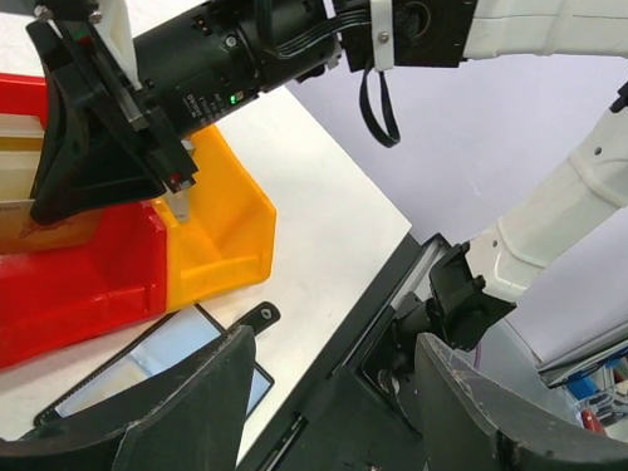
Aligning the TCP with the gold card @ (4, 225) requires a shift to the left.
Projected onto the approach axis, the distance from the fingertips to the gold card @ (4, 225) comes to 6 inches.
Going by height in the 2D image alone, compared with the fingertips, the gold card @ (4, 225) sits higher.
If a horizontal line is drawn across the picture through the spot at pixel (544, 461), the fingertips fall above it.
